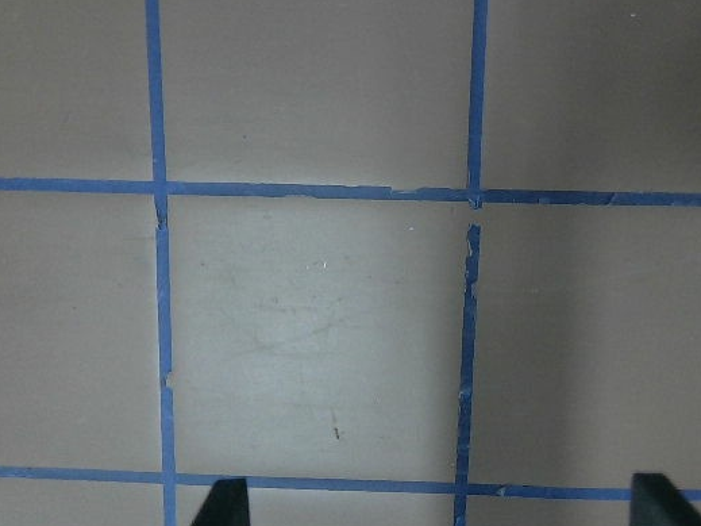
[request] The spot at (0,70) — depth? (Unit: mm)
[reply] 486
[request] What depth would a depth sensor at the camera report for the spot at (409,6)? (Unit: mm)
[reply] 453
[request] Please compute the straight-line distance between the spot at (39,168) and the spot at (189,450). (Unit: mm)
[reply] 253
[request] In this photo, does the spot at (635,92) lie less than 300 millimeters from the point the shot was taken from? (yes/no)
[reply] No.
[request] distance from camera to the spot at (39,168)? (Unit: mm)
[reply] 496
